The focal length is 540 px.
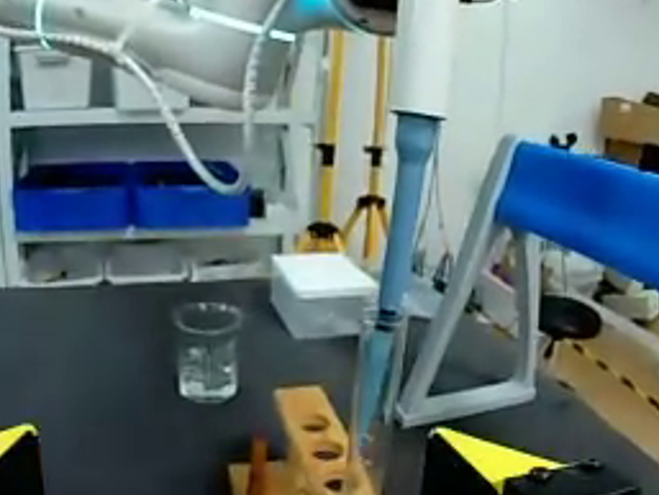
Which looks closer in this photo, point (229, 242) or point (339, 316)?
point (339, 316)

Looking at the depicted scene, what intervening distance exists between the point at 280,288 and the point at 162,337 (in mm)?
163

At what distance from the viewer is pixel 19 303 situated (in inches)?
25.79

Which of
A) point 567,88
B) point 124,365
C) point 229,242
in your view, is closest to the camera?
point 124,365

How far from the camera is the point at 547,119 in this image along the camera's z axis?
2992 millimetres

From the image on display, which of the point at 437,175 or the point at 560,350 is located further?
the point at 437,175

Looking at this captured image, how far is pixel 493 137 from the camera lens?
2883mm

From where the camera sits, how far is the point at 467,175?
2.888 meters

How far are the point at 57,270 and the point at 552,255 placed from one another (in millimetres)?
2537

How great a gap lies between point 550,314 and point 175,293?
4.900 feet

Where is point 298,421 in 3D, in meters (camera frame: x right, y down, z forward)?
(-0.018, 0.117, 0.350)

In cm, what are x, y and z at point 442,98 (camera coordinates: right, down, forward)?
(4.5, -5.7, 20.1)

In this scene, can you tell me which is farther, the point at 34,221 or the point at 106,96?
the point at 106,96

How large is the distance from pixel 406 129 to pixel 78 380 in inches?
17.74

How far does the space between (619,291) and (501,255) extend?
821 mm

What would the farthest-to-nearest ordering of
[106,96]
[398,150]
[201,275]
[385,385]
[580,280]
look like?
[580,280] > [201,275] > [106,96] > [385,385] > [398,150]

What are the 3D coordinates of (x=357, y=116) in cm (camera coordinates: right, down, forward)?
(14.3, -61.6, 252.1)

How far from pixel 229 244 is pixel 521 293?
1.944 meters

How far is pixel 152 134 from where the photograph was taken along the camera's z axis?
7.470 feet

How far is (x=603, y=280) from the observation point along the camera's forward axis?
280.8cm

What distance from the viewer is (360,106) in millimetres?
2509

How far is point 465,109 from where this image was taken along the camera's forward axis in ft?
9.085

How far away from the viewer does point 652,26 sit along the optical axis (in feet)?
10.352
